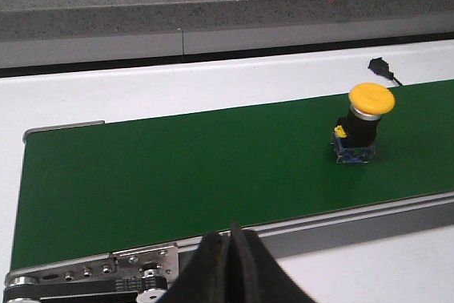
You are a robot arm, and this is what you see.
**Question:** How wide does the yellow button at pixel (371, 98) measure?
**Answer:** 0.037 metres

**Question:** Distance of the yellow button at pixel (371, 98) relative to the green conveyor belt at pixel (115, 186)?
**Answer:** 0.239 metres

